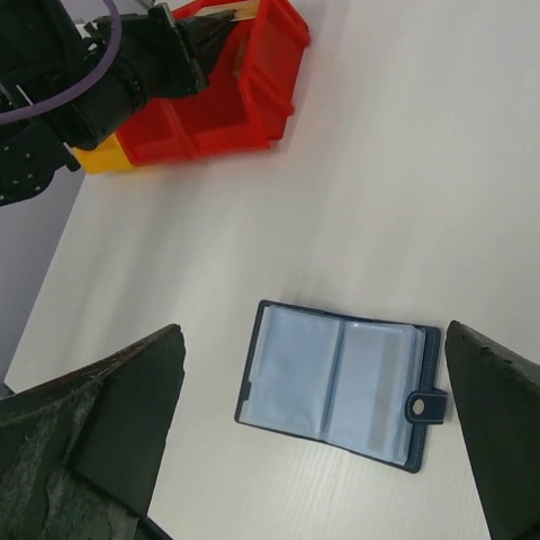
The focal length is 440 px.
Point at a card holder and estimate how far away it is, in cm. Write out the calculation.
Pixel: (335, 379)
Edges: (333, 445), (359, 318)
Apparent size = √((359 - 333)² + (445 - 318)²) = 130 px
Real size ≈ 9.9 cm
Distance from the camera = focal length · real size / apparent size = 440 · 9.9 / 130 = 33.5 cm
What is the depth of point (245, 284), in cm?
44.9
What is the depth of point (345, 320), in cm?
36.1
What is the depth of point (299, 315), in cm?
36.3
